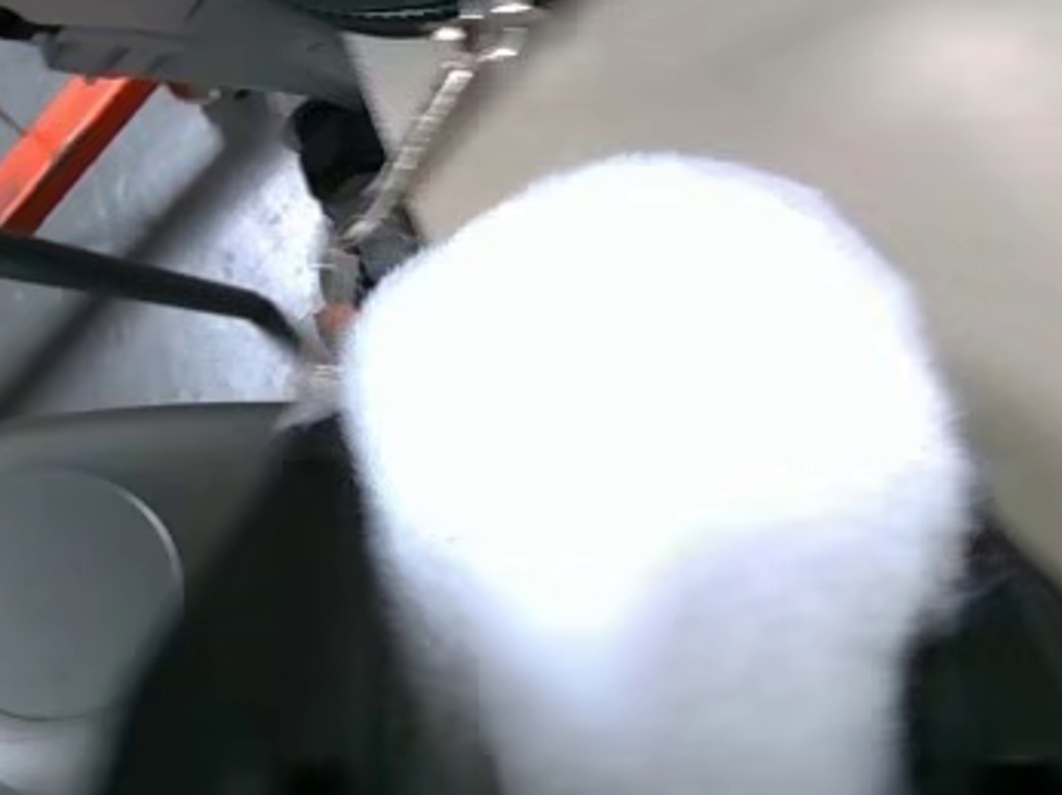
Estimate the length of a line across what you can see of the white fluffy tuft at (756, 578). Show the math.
Real span ≈ 3.1 cm
Opposite edges: (433, 671), (967, 519)
Span in the image = √((967 − 433)² + (671 − 519)²) = 555 px
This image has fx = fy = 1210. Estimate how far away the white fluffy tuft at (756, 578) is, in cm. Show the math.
Depth = focal length × real span ÷ span in the image = 1210 × 3.1 ÷ 555 = 6.8 cm
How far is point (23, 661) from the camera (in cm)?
25.3
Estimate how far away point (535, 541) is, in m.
0.066
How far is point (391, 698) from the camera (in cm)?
6.8
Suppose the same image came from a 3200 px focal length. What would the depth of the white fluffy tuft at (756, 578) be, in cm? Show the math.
Depth = focal length × real span ÷ span in the image = 3200 × 3.1 ÷ 555 = 17.9 cm
